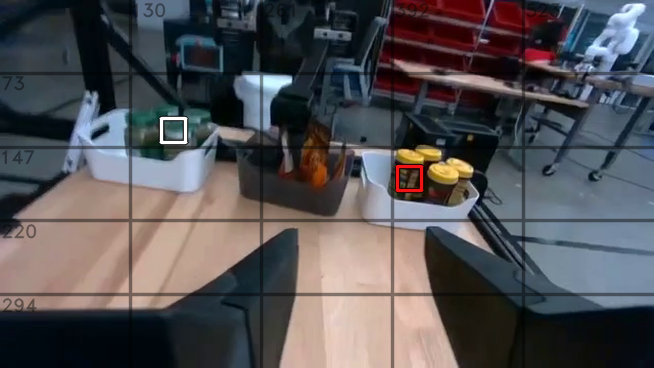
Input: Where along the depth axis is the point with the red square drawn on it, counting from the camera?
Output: 0.575 m
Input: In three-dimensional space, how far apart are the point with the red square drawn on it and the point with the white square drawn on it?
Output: 0.396 m
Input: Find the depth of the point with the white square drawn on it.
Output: 0.521 m
